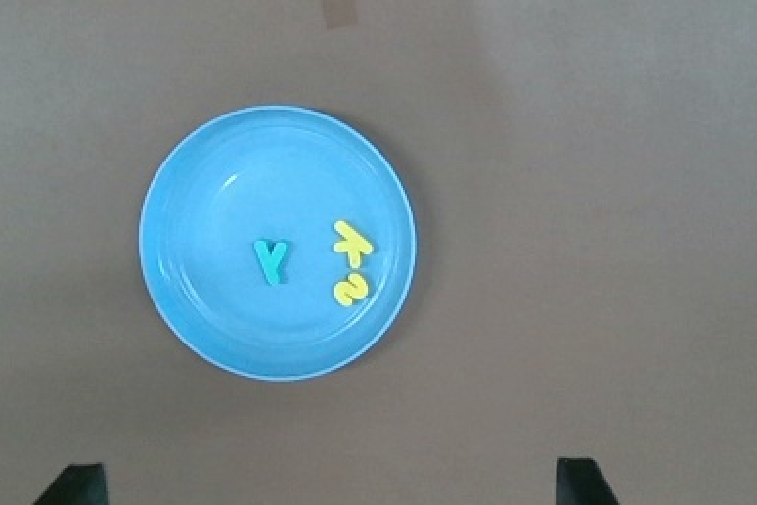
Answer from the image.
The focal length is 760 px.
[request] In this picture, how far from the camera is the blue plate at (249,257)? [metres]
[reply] Around 0.559 metres.
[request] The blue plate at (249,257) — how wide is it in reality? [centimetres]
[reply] I'd say 19.8 centimetres.
